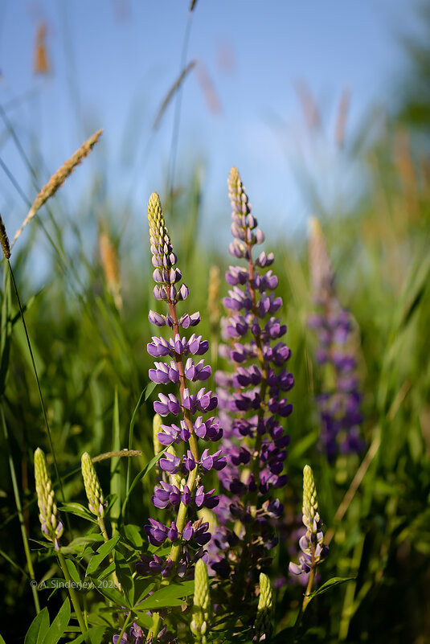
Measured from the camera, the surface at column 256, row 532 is 0.71m away.
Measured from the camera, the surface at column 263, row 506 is 0.71m away.
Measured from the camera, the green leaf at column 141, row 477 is 0.64m away.
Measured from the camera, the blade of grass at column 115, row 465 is 0.74m away.
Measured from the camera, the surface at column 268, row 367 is 0.75m away.
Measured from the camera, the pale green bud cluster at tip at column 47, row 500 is 0.59m away.
